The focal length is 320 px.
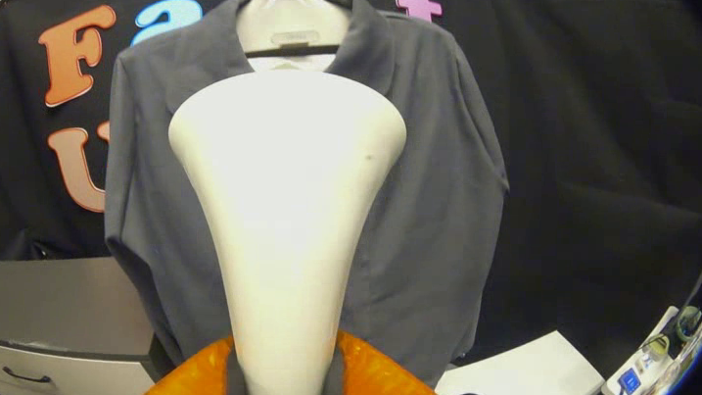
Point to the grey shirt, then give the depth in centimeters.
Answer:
[432,208], 34.9 centimeters

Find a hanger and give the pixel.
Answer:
[289,18]

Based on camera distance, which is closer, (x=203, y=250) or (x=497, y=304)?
(x=203, y=250)

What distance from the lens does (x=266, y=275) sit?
9.4 cm

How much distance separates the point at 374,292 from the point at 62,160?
3.391ft

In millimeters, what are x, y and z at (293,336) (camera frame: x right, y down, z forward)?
(-17, 53, 94)

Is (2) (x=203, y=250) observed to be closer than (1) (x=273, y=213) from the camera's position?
No

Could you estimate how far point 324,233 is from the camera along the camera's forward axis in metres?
0.10

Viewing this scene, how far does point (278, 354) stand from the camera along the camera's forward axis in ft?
0.30

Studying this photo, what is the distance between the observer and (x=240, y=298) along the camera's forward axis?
0.10 meters

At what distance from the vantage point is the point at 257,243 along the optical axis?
94mm

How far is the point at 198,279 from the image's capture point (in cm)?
27.9

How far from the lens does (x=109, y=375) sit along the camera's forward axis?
0.841ft

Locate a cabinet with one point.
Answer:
[61,317]

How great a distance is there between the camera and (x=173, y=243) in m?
0.27

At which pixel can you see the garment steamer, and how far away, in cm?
[284,229], 9.5 cm

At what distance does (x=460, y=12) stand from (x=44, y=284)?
5.108ft

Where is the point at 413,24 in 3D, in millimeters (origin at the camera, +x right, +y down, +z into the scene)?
(85, -225, 309)

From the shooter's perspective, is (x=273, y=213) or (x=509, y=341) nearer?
(x=273, y=213)

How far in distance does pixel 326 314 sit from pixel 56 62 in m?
1.11

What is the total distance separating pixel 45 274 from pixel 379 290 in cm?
64.2
